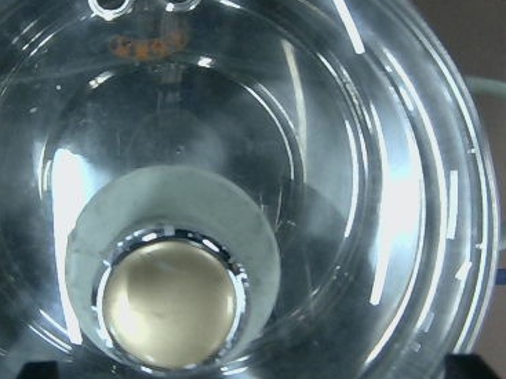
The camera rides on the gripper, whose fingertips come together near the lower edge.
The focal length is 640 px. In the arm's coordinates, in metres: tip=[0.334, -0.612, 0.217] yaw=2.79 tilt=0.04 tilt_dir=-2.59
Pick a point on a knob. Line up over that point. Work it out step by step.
Knob: pixel (171, 303)
Spot straight below the gripper: (239, 337)
Offset right in the image ~ -0.019 m
Offset up in the image ~ 0.011 m
Image right, in the arm's axes = (cos(yaw), sin(yaw)) = (cos(2.79), sin(2.79)) = (-0.939, 0.344)
Image up, in the arm's axes = (-sin(yaw), cos(yaw)) = (-0.344, -0.939)
Move = offset right * image right + offset up * image up = -0.019 * (-0.939, 0.344) + 0.011 * (-0.344, -0.939) = (0.014, -0.017) m
Target = tip + move = (0.334, -0.612) + (0.014, -0.017) = (0.348, -0.629) m
Length of the move = sqrt(0.014**2 + (-0.017)**2) = 0.022 m
Already lined up (within 0.02 m)? 0.022 >= 0.02, so no
